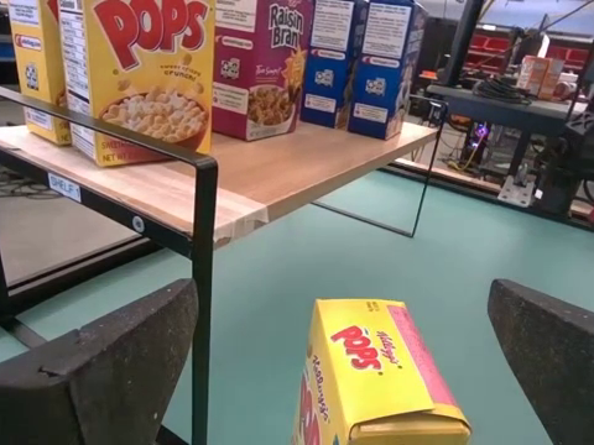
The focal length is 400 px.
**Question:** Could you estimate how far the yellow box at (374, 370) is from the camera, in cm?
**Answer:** The depth is 14.2 cm.

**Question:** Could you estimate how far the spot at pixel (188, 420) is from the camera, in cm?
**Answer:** The depth is 25.6 cm.

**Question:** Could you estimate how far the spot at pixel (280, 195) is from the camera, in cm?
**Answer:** The depth is 22.4 cm.

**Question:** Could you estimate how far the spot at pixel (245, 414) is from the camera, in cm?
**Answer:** The depth is 26.6 cm.

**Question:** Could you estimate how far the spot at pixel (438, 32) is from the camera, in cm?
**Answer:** The depth is 452.6 cm.

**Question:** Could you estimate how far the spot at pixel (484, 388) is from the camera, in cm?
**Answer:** The depth is 31.0 cm.

